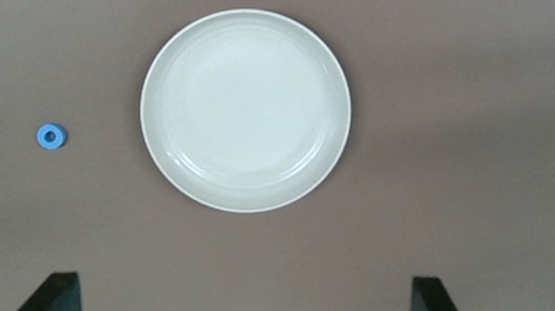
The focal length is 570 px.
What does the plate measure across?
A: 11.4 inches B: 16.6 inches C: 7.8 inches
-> C
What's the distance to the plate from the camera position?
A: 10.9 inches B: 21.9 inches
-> B
